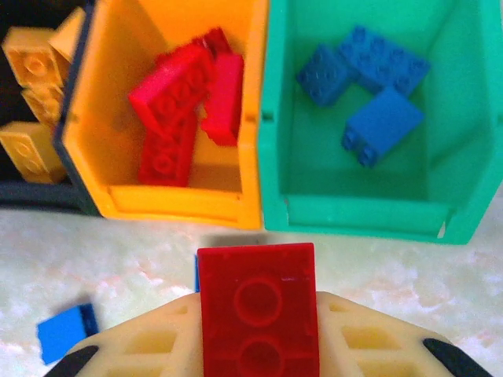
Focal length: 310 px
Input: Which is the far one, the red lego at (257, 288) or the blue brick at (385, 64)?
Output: blue brick
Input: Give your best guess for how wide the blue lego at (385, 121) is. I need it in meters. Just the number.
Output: 0.032
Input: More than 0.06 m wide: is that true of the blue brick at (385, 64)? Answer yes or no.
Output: No
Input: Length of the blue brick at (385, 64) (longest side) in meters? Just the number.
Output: 0.062
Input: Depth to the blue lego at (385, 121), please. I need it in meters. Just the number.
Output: 0.196
